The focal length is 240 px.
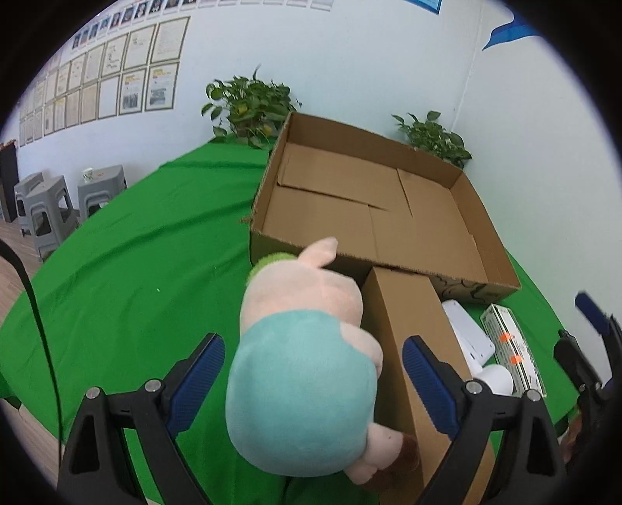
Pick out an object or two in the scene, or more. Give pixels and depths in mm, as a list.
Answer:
- closed brown box [408,323]: 194 mm
- plush pig [303,369]: 104 mm

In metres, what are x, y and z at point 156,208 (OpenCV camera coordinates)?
(-0.282, -0.112, 0.356)

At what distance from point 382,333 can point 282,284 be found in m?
0.100

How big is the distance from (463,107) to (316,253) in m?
1.427

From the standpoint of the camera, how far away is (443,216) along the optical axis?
1.476 ft

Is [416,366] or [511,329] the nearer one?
[416,366]

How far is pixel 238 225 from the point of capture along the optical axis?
1.166 ft

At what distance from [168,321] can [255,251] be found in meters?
0.121

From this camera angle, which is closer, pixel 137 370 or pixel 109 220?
pixel 137 370

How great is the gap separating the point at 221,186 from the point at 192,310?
0.323m

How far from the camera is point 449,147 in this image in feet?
3.072

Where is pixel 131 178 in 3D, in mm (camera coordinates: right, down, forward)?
(-1221, -618, 1187)

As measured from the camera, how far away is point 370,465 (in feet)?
0.317

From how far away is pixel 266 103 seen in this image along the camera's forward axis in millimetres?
808

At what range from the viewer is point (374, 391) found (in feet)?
0.365

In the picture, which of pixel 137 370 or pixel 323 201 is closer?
pixel 137 370

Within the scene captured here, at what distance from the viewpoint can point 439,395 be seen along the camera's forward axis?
0.227 feet

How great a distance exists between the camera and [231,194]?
0.431 m
